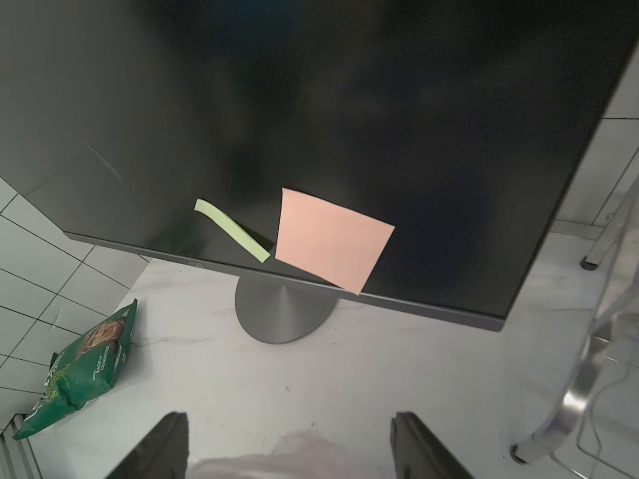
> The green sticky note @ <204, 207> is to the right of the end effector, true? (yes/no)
no
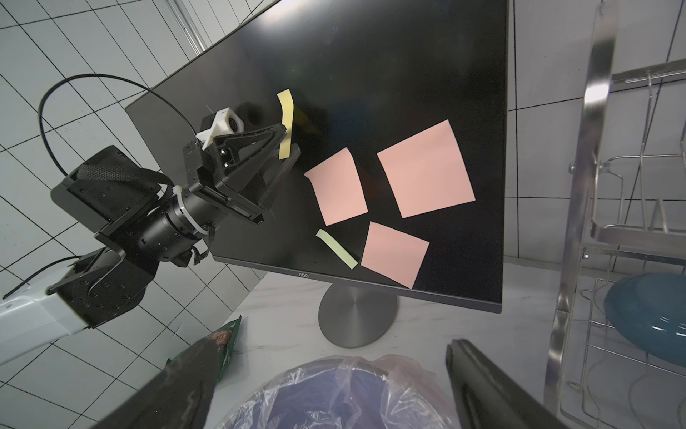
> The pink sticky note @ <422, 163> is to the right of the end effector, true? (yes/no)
yes
